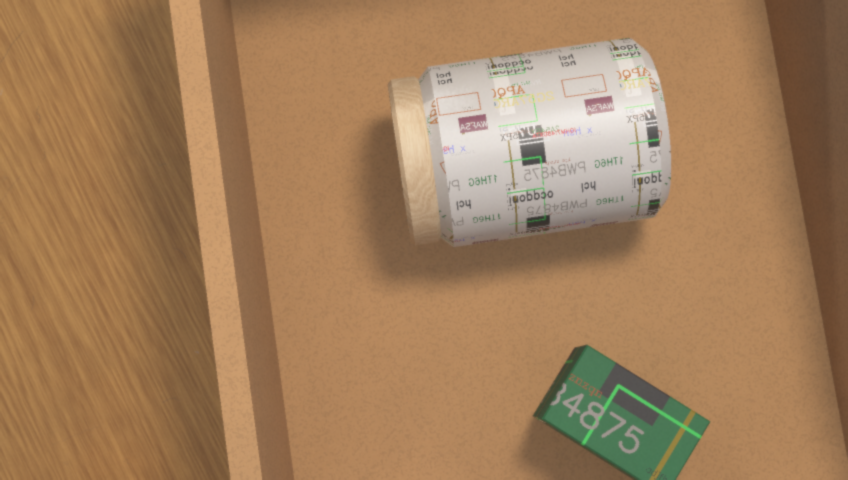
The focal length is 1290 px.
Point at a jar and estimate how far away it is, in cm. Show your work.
Location: (531, 143)
Edge pixels: (399, 162), (667, 123)
Span in pixels = √((667 - 399)² + (162 - 123)²) = 271 px
Actual span ≈ 12.1 cm
Distance from the camera = focal length · actual span / span in pixels = 1290 · 12.1 / 271 = 57.6 cm
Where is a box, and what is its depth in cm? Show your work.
Location: (620, 417)
Edge pixels: (598, 456), (645, 381)
Span in pixels = √((645 - 598)² + (456 - 381)²) = 89 px
Actual span ≈ 4.1 cm
Distance from the camera = focal length · actual span / span in pixels = 1290 · 4.1 / 89 = 59.4 cm
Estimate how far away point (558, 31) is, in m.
0.667
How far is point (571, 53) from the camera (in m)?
0.595
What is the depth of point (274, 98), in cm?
66.3
